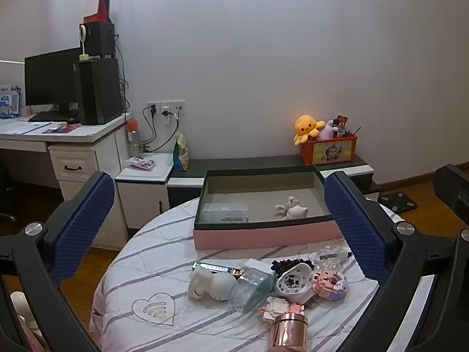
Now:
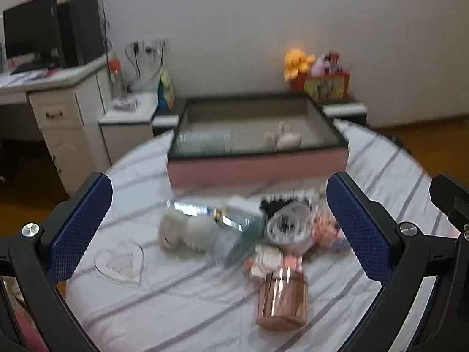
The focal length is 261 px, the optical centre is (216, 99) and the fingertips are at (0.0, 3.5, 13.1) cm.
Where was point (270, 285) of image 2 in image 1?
[278, 325]
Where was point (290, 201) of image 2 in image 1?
[296, 262]
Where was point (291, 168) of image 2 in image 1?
[298, 235]
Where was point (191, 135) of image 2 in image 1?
[213, 207]
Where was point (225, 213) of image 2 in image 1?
[242, 272]
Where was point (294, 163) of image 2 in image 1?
[301, 230]
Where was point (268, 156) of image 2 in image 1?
[278, 224]
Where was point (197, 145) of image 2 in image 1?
[219, 216]
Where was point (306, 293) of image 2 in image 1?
[306, 331]
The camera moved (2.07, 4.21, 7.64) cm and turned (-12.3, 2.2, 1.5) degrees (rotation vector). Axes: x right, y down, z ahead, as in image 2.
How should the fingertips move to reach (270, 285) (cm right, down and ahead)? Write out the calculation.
In image 1: (278, 325)
Lens distortion: too large to triangulate
Estimated depth: about 18.3 cm
Right of the camera: about 4.7 cm
Down from the camera: about 16.4 cm
From the fingertips = (right, down, depth) - fingertips = (4.7, 16.4, 18.3) - (0.0, 3.5, 13.1) = (4.7, 12.9, 5.2) cm
Between the fingers? no
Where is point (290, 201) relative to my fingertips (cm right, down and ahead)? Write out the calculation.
In image 1: (296, 262)
Lens distortion: too large to triangulate
Estimated depth: about 27.2 cm
Right of the camera: about 8.4 cm
Down from the camera: about 11.6 cm
From the fingertips = (right, down, depth) - fingertips = (8.4, 11.6, 27.2) - (0.0, 3.5, 13.1) = (8.4, 8.1, 14.1) cm
Between the fingers? no
